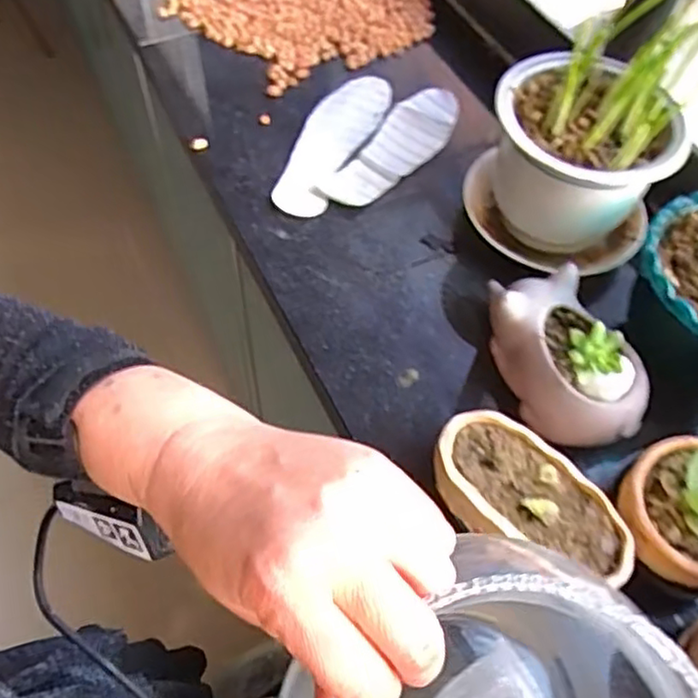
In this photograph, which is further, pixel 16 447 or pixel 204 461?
pixel 16 447

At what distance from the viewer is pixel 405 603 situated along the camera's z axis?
0.209 metres

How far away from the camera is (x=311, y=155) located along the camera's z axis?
0.669m

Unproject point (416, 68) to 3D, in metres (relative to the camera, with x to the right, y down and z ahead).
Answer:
(0.078, -0.323, 0.751)

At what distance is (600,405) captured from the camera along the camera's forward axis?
47.4 centimetres

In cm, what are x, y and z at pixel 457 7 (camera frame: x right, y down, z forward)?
(13.5, -42.6, 81.1)

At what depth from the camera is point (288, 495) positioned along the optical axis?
0.722 feet

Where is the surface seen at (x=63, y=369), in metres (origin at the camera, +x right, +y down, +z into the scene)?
(-0.119, 0.008, 0.272)

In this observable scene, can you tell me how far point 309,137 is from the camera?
68.6 cm

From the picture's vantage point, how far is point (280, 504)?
0.217 meters

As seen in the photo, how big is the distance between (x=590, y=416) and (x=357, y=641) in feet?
1.076

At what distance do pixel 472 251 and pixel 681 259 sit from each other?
188 mm

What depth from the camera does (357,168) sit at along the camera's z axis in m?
0.660

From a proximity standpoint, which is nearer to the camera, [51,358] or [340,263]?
[51,358]

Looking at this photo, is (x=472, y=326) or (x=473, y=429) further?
(x=472, y=326)

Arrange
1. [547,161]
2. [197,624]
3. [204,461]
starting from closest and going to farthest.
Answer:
[204,461]
[547,161]
[197,624]

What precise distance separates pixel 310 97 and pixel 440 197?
19.7 cm

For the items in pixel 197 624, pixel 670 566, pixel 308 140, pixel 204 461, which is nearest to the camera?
pixel 204 461

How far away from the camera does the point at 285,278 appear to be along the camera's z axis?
1.956 ft

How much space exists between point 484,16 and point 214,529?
769 mm

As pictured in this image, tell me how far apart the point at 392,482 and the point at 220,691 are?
0.854 metres

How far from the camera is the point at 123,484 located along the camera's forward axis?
25.8 centimetres

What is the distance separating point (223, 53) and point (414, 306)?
408mm
